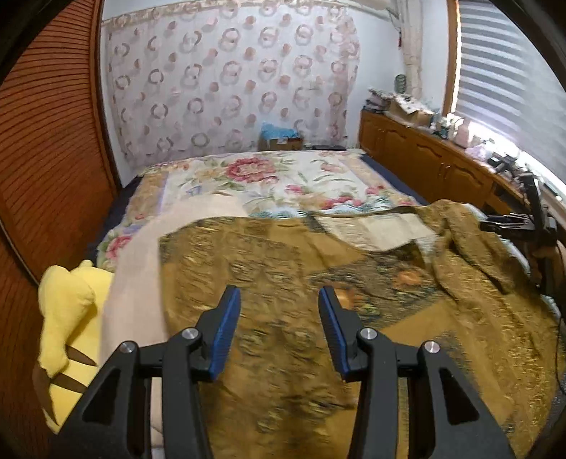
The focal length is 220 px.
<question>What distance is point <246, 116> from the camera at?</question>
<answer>174.4 cm</answer>
